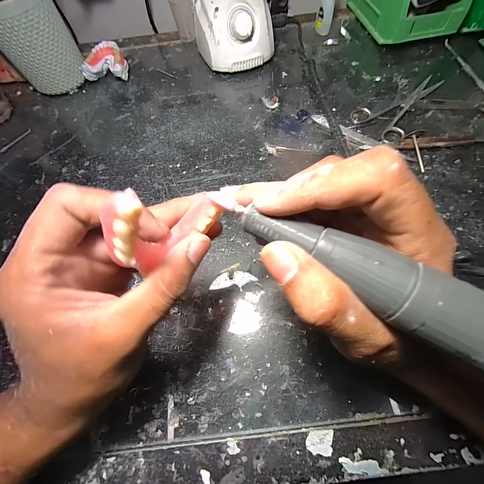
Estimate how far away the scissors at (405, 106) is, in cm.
31.5
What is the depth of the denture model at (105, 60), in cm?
37.2
